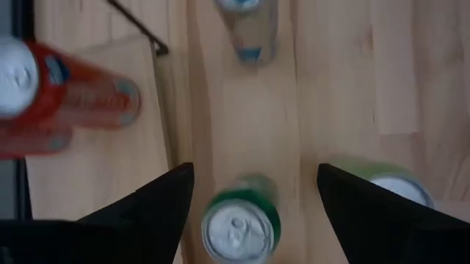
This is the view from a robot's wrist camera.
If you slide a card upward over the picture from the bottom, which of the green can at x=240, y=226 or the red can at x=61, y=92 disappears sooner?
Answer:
the green can
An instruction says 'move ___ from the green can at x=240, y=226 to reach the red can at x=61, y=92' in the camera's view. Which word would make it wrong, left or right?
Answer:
right
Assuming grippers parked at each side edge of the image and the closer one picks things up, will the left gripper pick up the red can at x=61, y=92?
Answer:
yes
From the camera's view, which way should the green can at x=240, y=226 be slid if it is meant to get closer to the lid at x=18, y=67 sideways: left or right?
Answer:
left
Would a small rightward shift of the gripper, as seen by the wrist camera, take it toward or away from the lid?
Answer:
away from
